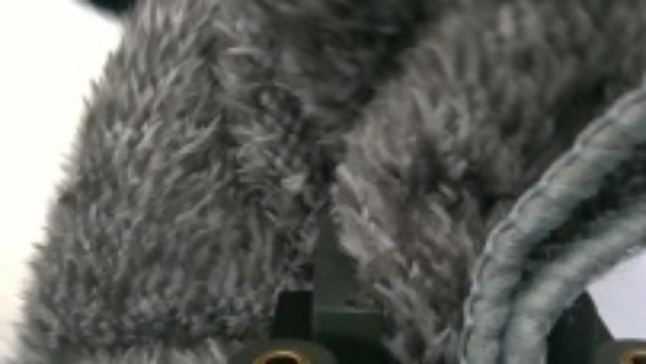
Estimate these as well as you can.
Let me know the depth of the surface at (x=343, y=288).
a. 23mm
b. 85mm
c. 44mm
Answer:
b
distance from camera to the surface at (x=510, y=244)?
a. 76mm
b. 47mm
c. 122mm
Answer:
a
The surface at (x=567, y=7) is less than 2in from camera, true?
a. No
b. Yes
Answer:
a
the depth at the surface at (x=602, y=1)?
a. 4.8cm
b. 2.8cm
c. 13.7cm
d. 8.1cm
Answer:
d
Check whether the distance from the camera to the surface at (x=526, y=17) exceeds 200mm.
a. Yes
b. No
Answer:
b
